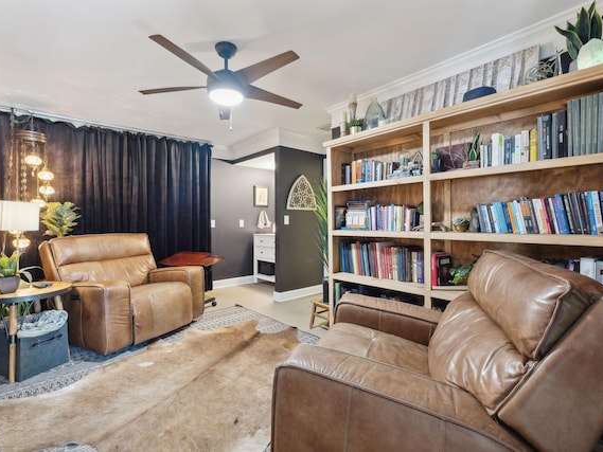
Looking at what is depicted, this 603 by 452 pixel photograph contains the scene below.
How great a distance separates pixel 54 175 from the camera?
3351 millimetres

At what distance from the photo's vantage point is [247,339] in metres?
2.70

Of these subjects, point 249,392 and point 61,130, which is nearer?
point 249,392

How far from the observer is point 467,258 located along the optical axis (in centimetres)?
221

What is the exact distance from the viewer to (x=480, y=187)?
2.13 m

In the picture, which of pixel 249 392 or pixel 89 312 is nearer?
pixel 249 392

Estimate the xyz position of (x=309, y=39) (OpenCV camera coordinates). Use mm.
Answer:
(53, -1285, 2071)

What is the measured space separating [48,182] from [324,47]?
337 centimetres

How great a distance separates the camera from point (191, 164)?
4.36 m

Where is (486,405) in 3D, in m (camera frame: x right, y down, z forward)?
(0.51, 0.50, 0.85)

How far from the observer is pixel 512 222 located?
71.5 inches

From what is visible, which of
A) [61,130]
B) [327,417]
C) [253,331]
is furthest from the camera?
[61,130]

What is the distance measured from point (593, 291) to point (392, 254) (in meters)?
1.59

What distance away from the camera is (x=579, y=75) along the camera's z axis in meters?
1.51

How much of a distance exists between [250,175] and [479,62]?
3.75 meters

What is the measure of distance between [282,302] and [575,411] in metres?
3.45

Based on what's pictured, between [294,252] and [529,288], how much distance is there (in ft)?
11.3

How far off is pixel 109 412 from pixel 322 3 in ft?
8.54

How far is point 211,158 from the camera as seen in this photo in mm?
4718

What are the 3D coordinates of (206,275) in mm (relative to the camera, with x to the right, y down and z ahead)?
(-1349, 700, 4177)

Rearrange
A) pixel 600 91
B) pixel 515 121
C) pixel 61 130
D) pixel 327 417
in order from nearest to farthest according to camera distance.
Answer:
pixel 327 417
pixel 600 91
pixel 515 121
pixel 61 130

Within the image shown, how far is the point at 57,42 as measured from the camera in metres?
2.02

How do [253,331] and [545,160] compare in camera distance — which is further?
[253,331]
